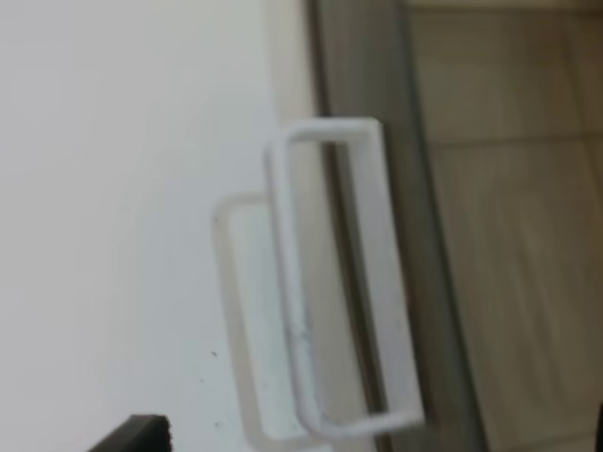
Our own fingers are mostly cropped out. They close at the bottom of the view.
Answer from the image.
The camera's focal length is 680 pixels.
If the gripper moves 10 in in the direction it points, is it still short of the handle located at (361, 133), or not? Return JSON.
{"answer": false}
